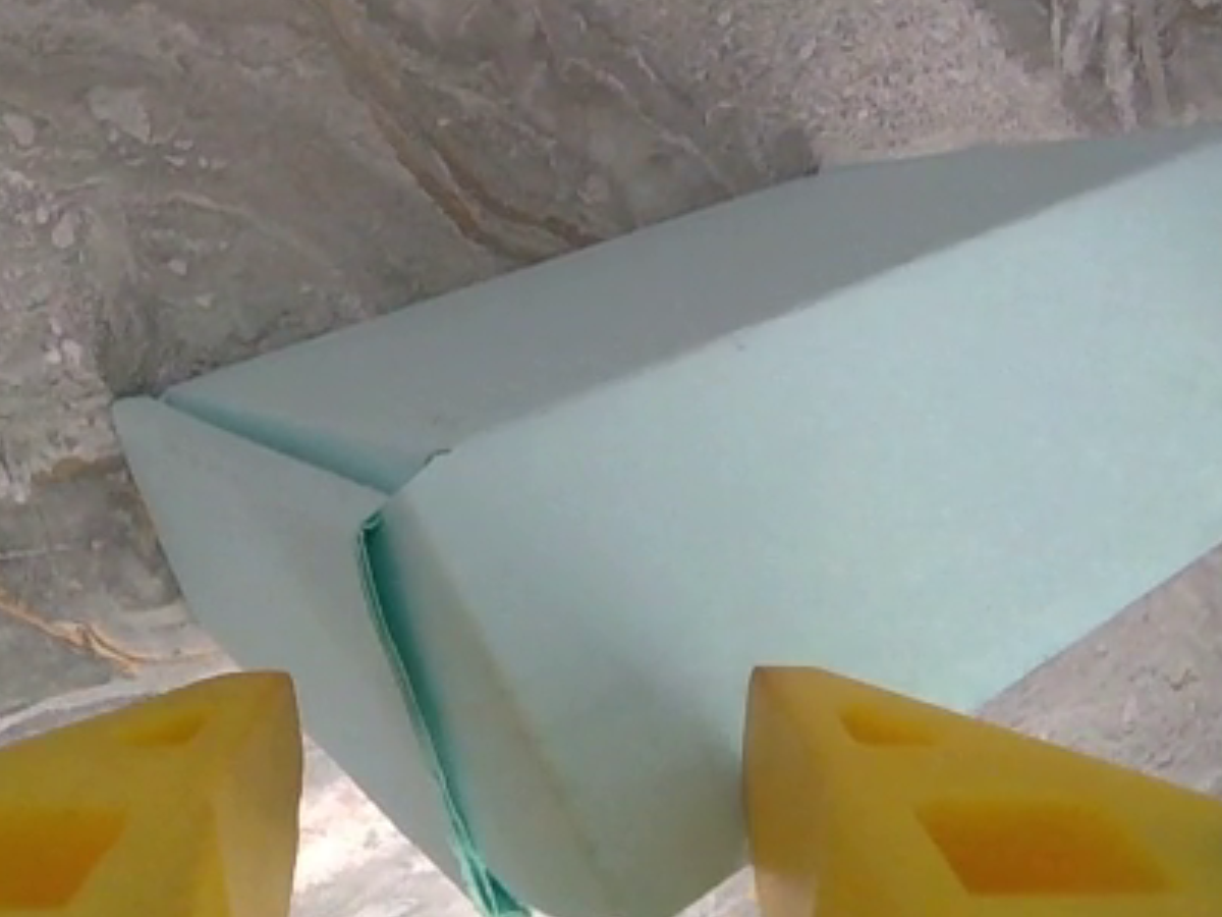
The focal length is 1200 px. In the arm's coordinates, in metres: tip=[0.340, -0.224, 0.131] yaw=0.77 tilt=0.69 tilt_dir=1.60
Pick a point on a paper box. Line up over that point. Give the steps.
Paper box: at (875, 423)
Where the gripper would land: (479, 717)
Gap right in the picture ≈ 0.046 m
Gap up in the picture ≈ 0.023 m
Picture right, in the arm's axes = (cos(yaw), sin(yaw)) = (cos(0.77), sin(0.77)) = (0.718, 0.696)
Picture up, in the arm's axes = (-sin(yaw), cos(yaw)) = (-0.696, 0.718)
Move = gap right * picture right + gap up * picture up = 0.046 * (0.718, 0.696) + 0.023 * (-0.696, 0.718) = (0.017, 0.049) m
Target = tip + move = (0.340, -0.224) + (0.017, 0.049) = (0.357, -0.175) m
Distance to move = sqrt(0.017^2 + 0.049^2) = 0.052 m
Lined up before the move (within 0.02 m)? 0.052 >= 0.02, so no
